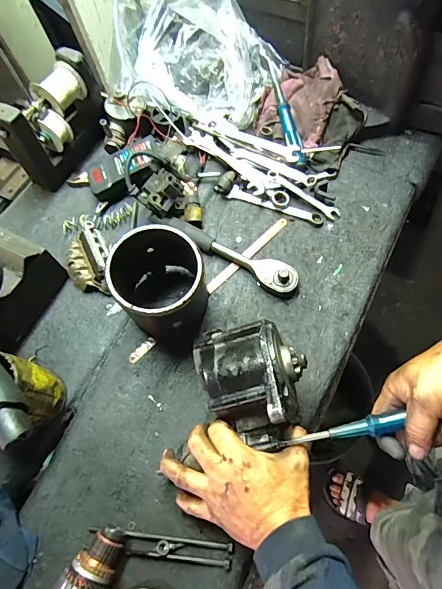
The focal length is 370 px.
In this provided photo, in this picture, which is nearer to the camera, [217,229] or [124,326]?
[124,326]

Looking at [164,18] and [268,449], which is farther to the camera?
[164,18]

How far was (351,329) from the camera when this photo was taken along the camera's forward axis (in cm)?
49.3

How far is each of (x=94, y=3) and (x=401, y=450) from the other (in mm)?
924

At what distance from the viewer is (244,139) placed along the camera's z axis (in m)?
0.612

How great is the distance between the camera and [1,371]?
0.272 m

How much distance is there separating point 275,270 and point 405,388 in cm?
23.9

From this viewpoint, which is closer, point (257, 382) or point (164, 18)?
point (257, 382)

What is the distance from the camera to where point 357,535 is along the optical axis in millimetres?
1041

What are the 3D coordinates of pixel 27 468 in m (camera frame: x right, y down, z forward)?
(-0.241, 0.218, 0.476)

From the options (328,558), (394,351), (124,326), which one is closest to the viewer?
(328,558)

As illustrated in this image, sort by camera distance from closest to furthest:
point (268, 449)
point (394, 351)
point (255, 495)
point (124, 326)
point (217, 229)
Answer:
point (255, 495) < point (268, 449) < point (124, 326) < point (217, 229) < point (394, 351)

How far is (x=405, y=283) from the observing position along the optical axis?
4.405 ft

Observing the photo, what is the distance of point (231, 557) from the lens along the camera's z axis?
0.401 meters

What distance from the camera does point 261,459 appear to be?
36.5 cm

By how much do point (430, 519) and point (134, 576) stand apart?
389 millimetres

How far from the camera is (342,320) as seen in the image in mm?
500

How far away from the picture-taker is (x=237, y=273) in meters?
0.549

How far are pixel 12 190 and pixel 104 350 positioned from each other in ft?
1.738

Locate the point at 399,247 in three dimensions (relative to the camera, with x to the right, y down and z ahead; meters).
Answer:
(0.675, -0.174, 1.354)

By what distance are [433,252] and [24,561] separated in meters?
1.451

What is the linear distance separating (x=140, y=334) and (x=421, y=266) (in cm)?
120.4

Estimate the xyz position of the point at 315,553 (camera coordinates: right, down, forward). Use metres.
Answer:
(0.083, 0.224, 0.308)
